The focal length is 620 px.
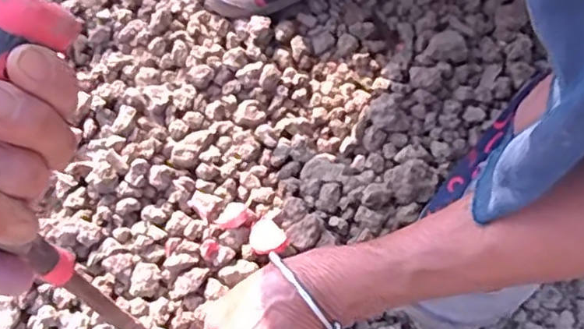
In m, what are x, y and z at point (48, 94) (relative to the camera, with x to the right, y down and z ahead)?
(-0.084, -0.024, 0.209)

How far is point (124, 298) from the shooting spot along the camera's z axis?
44.0 centimetres

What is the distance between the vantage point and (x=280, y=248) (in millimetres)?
450

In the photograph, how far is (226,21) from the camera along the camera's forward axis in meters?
0.541

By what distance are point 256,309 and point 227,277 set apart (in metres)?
0.088

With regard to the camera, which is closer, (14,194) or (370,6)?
(14,194)

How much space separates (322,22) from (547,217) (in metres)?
0.313

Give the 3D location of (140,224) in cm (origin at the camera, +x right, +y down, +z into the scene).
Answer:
(-11.6, 4.6, 46.2)

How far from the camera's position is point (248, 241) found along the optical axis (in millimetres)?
460

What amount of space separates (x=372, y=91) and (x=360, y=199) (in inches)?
4.03

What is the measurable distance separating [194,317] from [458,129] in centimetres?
26.4

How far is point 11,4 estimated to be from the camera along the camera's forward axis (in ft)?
0.652

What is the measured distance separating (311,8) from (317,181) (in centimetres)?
17.2

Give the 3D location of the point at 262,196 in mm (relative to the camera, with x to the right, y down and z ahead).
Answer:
(-24, 26, 488)

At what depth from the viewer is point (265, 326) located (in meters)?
0.354

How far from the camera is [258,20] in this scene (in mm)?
534

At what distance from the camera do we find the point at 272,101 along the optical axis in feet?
1.718

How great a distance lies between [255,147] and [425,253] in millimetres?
206

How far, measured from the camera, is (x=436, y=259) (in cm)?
33.4
